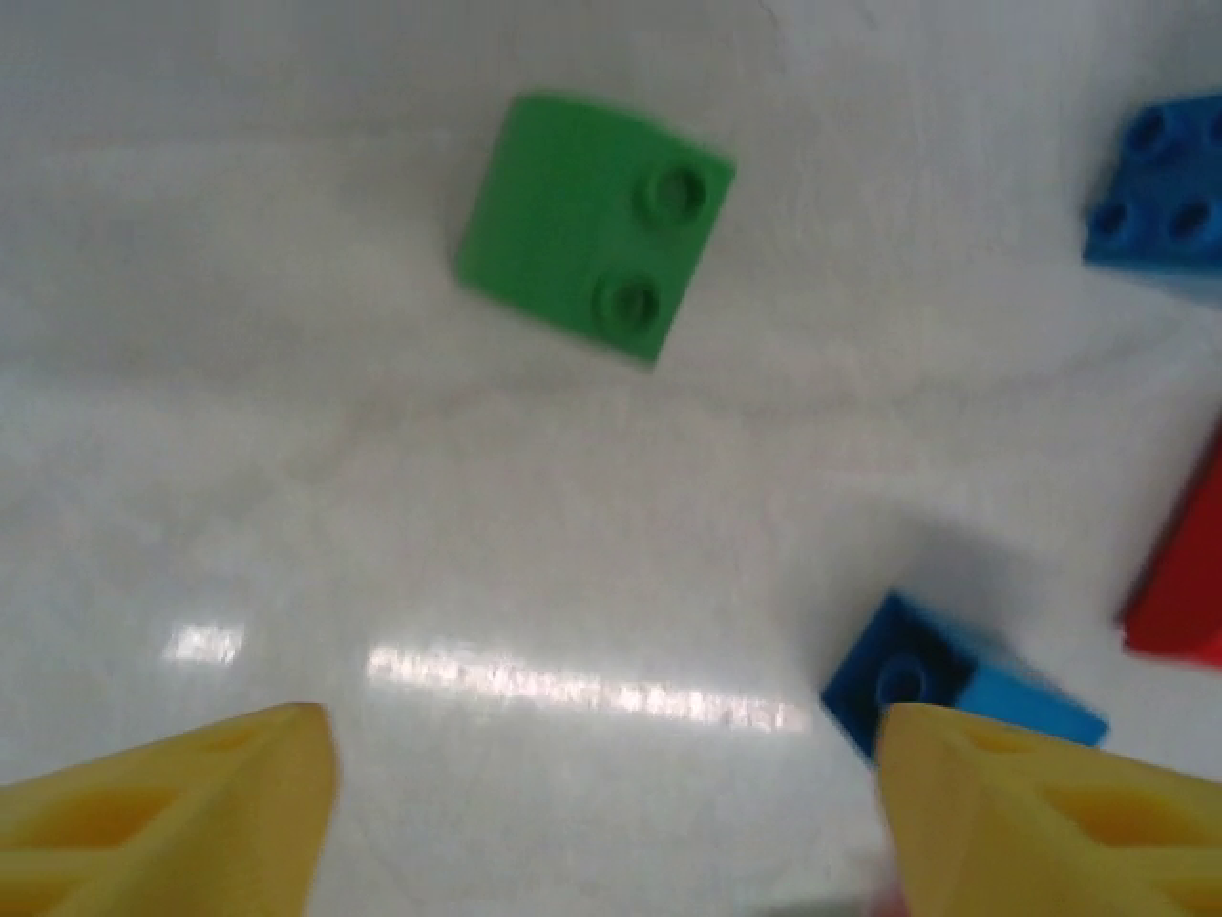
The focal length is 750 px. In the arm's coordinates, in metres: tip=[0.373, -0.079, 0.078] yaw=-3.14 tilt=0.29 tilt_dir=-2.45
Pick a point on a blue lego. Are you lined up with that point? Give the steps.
Blue lego: pixel (955, 692)
Going straight down, the gripper lands at: (536, 563)
Gap right in the picture ≈ 0.076 m
Gap up in the picture ≈ -0.023 m
Picture right, in the arm's axes = (cos(yaw), sin(yaw)) = (cos(-3.14), sin(-3.14)) = (-1.000, -0.002)
Picture up, in the arm's axes = (-sin(yaw), cos(yaw)) = (0.002, -1.000)
Move = gap right × picture right + gap up × picture up = 0.076 × (-1.000, -0.002) + (-0.023) × (0.002, -1.000) = (-0.076, 0.023) m
Target = tip + move = (0.373, -0.079) + (-0.076, 0.023) = (0.297, -0.056) m
Length of the move = √((-0.076)² + 0.023²) = 0.079 m
Lined up (within 0.02 m)? 0.079 ≥ 0.02, so no
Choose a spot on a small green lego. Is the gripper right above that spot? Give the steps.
Small green lego: pixel (596, 226)
Going straight down, the gripper lands at: (536, 563)
Gap right in the picture ≈ 0.005 m
Gap up in the picture ≈ 0.062 m
Picture right, in the arm's axes = (cos(yaw), sin(yaw)) = (cos(-3.14), sin(-3.14)) = (-1.000, -0.002)
Picture up, in the arm's axes = (-sin(yaw), cos(yaw)) = (0.002, -1.000)
Move = gap right × picture right + gap up × picture up = 0.005 × (-1.000, -0.002) + 0.062 × (0.002, -1.000) = (-0.005, -0.062) m
Target = tip + move = (0.373, -0.079) + (-0.005, -0.062) = (0.368, -0.141) m
Length of the move = √((-0.005)² + (-0.062)²) = 0.062 m
Lined up (within 0.02 m)? 0.062 ≥ 0.02, so no
